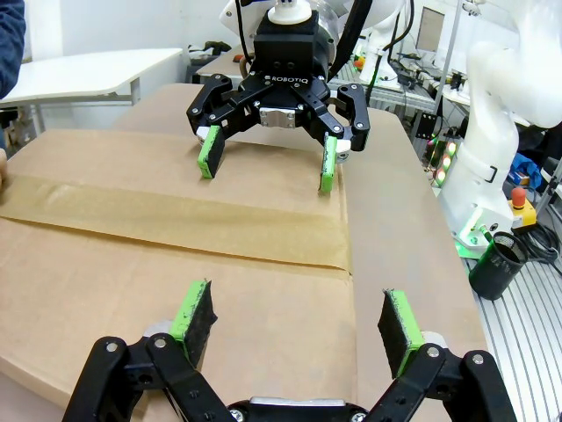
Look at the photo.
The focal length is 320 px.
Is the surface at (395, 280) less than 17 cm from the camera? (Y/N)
N

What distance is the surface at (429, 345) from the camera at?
9.2 cm

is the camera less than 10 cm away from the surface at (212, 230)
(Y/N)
N

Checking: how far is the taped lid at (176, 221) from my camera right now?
20.1 cm

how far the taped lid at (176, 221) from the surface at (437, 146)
223.5 cm

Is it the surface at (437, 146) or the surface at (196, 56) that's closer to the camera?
the surface at (437, 146)

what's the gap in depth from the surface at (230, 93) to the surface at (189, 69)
246.1 cm

